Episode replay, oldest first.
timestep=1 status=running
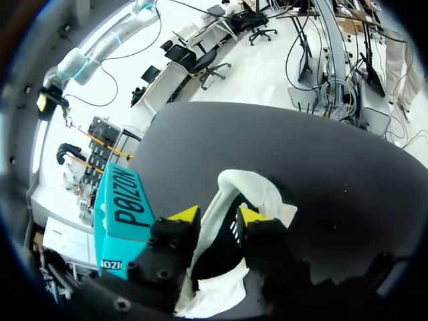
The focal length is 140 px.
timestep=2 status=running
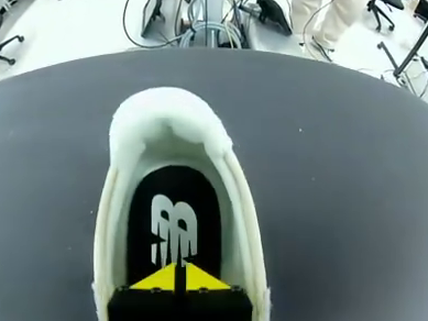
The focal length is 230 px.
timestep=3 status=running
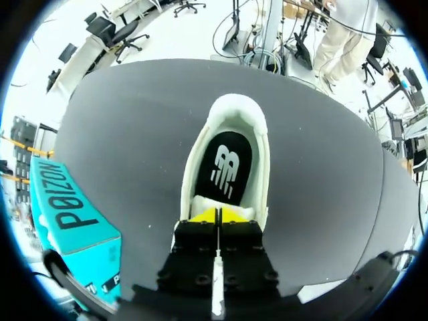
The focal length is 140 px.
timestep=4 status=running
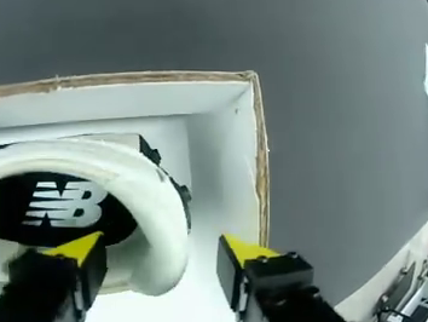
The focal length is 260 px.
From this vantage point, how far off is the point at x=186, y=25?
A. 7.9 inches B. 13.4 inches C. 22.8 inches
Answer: A
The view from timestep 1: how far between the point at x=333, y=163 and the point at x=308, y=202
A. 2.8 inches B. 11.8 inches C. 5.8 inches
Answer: A
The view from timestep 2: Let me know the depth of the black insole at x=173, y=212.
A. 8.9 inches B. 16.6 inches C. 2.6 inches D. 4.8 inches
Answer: D
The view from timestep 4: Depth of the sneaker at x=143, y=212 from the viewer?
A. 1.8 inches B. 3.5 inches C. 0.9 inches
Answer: B
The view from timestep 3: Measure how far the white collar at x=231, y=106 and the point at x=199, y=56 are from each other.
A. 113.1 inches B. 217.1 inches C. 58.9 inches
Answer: C
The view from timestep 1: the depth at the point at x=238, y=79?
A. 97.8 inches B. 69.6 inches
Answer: B
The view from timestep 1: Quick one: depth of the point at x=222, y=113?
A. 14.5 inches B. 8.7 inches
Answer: A
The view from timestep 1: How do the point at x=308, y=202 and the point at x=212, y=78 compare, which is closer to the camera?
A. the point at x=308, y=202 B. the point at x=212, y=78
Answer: A
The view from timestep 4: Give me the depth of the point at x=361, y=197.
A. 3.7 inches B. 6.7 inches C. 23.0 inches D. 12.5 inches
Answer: D
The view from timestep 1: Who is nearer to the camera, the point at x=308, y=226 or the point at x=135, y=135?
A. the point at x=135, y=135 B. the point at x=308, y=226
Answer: B
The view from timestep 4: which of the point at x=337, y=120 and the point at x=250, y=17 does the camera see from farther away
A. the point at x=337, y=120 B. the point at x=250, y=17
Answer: A
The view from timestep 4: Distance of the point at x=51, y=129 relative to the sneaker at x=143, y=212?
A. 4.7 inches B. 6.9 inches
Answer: A
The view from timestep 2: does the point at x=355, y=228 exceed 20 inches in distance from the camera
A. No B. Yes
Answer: A
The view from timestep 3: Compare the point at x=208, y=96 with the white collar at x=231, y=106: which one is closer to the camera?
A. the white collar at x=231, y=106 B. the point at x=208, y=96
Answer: A
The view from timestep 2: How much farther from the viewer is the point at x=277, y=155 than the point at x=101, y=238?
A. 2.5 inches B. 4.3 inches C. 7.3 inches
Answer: B
